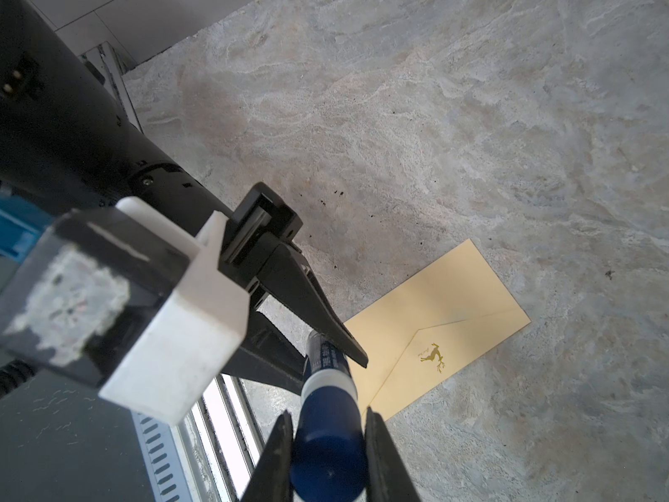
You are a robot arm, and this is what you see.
- depth of the table @ column 508, row 152
a) 0.373 m b) 0.233 m
- a
- Seen from the camera, which is farther off, the glue stick @ column 326, row 354 or the envelope @ column 444, row 312?
a) the glue stick b) the envelope
- b
- What's the z-distance of the spot at pixel column 537, row 457 from the camera?
a) 0.573 m b) 0.283 m
- b
